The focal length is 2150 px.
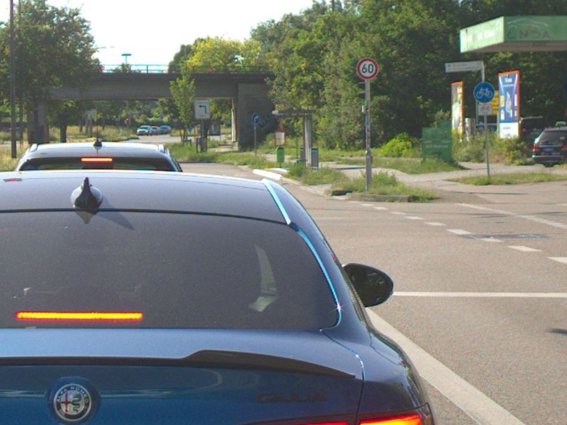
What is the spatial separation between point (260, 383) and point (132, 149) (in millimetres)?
11306

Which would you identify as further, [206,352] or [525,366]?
[525,366]

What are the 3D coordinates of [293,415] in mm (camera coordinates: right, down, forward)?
(21, 433, 4632)

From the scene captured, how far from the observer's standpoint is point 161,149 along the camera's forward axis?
15923mm

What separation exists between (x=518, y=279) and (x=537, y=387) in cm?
1024

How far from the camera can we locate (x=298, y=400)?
4.61m

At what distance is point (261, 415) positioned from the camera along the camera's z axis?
4.60 metres

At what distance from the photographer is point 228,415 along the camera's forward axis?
4600mm

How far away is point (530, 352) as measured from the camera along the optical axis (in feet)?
51.9

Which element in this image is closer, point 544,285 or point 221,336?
point 221,336

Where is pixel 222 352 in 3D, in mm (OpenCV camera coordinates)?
(-139, 317, 4906)

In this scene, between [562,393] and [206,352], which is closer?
[206,352]

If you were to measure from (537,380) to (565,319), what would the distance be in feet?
16.1

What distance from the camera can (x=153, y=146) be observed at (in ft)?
53.5

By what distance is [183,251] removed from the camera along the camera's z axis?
522 cm

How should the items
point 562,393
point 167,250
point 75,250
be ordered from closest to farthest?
point 75,250, point 167,250, point 562,393

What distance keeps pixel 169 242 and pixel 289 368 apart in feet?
1.49

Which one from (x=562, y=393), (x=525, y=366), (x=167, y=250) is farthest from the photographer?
(x=525, y=366)

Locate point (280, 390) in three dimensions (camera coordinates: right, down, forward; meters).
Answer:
(-0.01, 0.38, 4.60)

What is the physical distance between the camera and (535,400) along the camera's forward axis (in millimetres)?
12993

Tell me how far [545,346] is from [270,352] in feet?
38.2

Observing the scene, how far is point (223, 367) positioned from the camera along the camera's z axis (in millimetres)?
4792

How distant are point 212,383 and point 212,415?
70 mm
